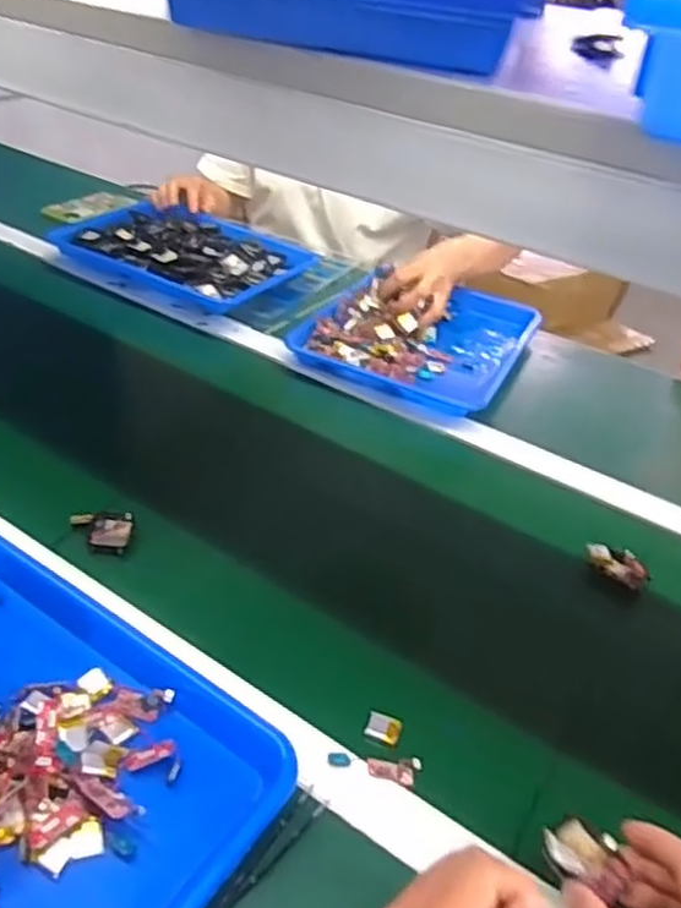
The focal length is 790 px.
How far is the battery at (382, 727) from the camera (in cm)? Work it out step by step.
Edge pixels: (366, 723), (400, 736)
Real span: about 2.6 cm
Span in the image = sqrt((400 - 366)^2 + (736 - 723)^2) = 36 px
Depth = focal length * real span / span in the image = 790 * 2.6 / 36 = 57.1 cm
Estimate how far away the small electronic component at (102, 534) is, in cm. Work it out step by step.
Edge pixels: (69, 526), (135, 526)
Real span: about 5.7 cm
Span in the image = 135 - 69 = 66 px
Depth = focal length * real span / span in the image = 790 * 5.7 / 66 = 68.2 cm
